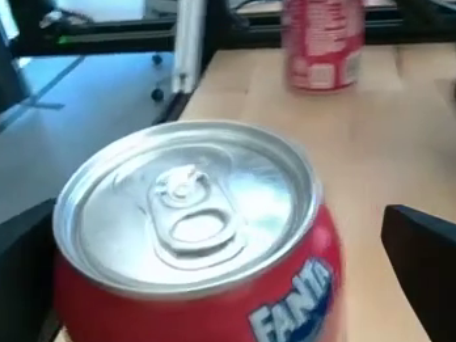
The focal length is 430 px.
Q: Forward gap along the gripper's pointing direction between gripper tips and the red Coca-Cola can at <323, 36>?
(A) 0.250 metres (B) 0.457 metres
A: (A)
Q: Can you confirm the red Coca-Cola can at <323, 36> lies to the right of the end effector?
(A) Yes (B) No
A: (A)
